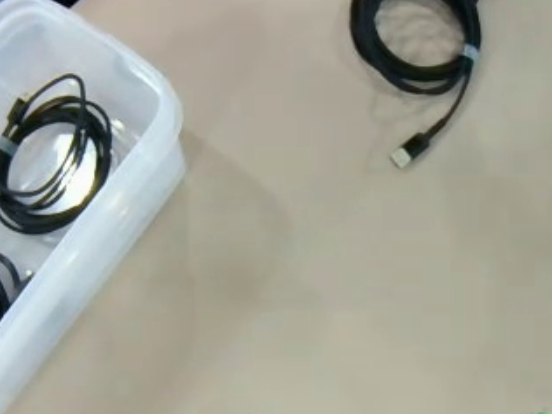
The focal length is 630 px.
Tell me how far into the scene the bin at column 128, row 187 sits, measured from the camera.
Estimated at 418 mm.
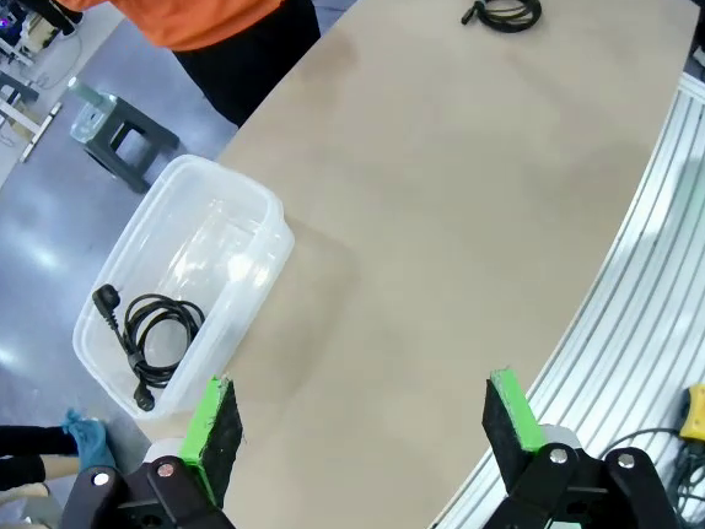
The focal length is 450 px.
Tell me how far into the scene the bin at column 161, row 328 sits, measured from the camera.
Estimated at 625 mm.
